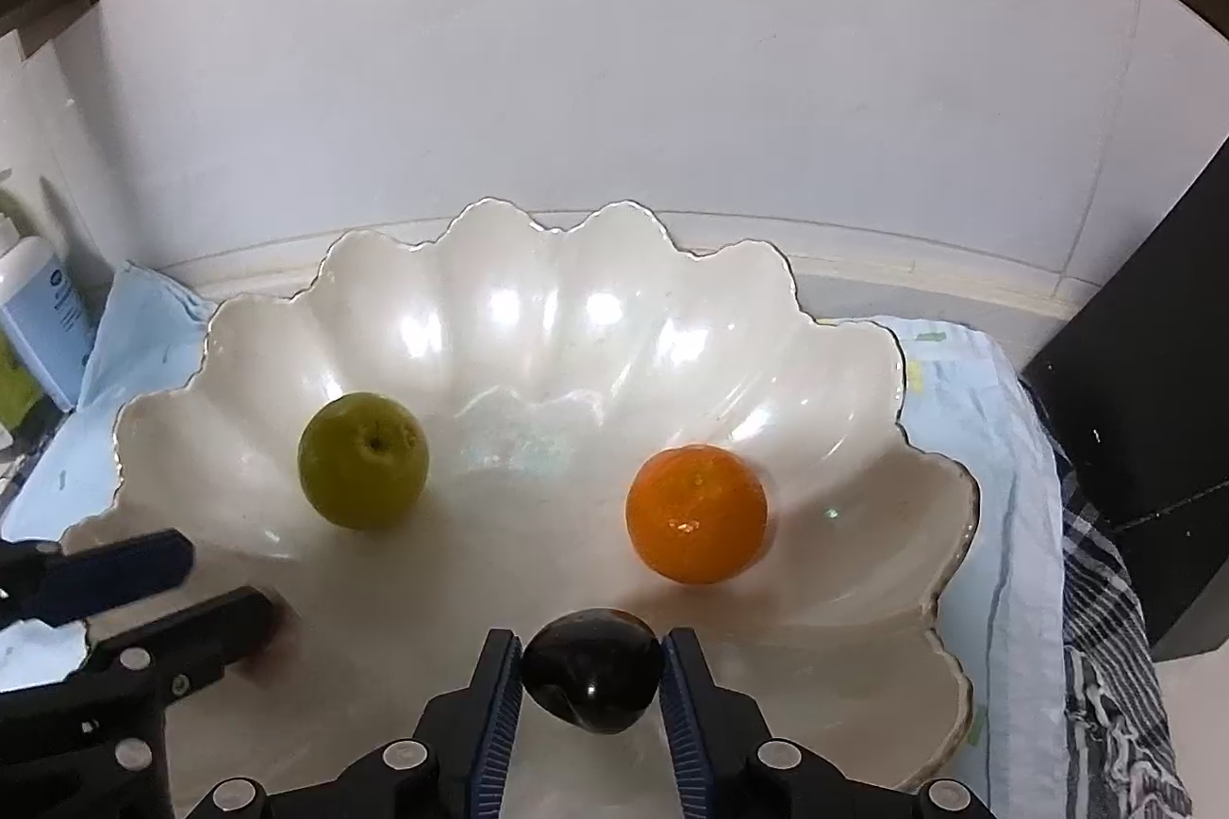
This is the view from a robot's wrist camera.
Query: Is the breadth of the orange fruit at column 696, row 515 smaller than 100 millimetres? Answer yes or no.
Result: Yes
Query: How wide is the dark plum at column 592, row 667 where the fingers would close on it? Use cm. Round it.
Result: Something like 3 centimetres.
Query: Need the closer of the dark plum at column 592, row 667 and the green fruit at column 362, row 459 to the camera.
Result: The dark plum is the nearer one.
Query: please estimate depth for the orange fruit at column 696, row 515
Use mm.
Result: About 169 millimetres from the camera.
